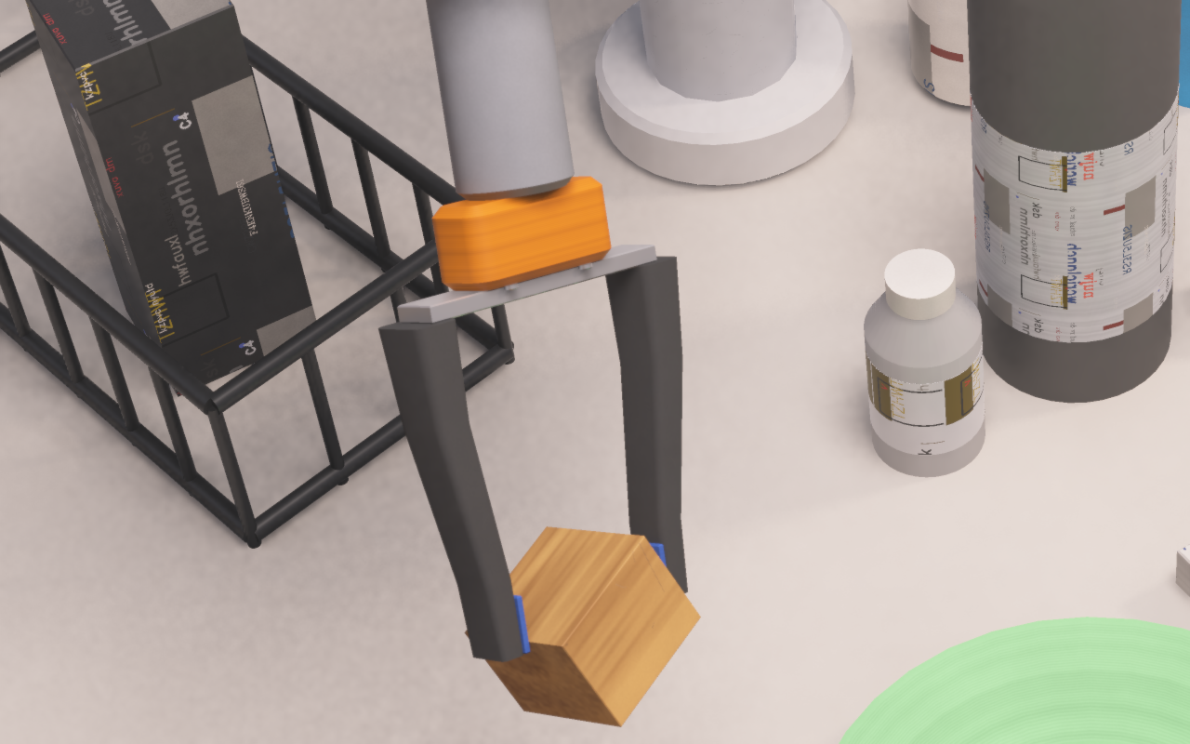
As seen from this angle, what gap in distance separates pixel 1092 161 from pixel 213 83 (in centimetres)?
38.3

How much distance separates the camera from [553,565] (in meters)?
1.062

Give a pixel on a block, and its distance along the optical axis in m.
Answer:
[593,625], 1.031 m

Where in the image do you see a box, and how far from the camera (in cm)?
(178,174), 137.2 cm

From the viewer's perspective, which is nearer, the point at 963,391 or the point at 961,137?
the point at 963,391

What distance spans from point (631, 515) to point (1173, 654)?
296mm

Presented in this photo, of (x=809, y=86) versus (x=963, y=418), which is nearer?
(x=963, y=418)

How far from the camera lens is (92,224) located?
1549mm

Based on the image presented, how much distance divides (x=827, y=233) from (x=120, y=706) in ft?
1.345

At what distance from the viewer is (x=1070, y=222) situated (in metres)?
1.309

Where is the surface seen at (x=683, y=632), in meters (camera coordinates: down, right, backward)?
(0.090, 0.031, -1.060)

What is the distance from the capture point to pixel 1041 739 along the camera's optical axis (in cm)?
126.2

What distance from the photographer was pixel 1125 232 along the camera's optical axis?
1.318 m

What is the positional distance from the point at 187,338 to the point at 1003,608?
402mm

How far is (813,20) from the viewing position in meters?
1.538

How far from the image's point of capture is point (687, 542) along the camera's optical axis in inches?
53.64

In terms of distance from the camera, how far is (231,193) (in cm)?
139.4

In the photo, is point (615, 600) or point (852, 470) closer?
point (615, 600)

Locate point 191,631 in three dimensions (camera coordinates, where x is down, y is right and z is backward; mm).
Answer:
(115, -179, -1360)
